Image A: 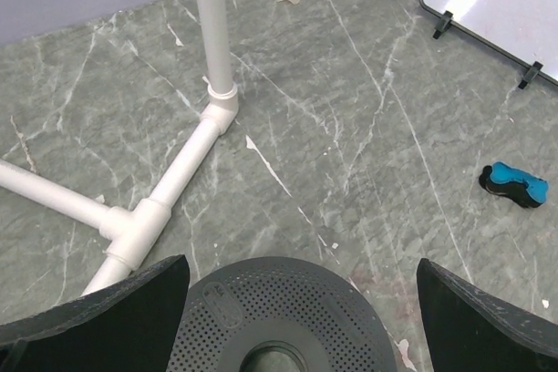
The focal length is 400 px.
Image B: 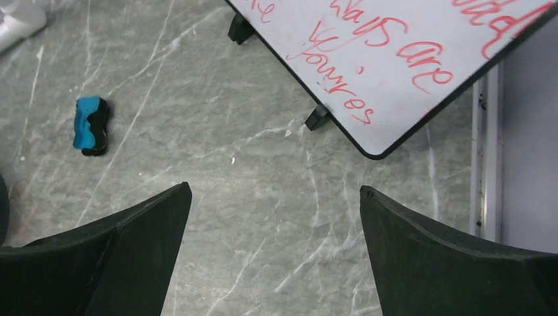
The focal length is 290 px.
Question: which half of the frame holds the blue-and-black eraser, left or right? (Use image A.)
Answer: Right

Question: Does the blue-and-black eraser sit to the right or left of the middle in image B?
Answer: Left

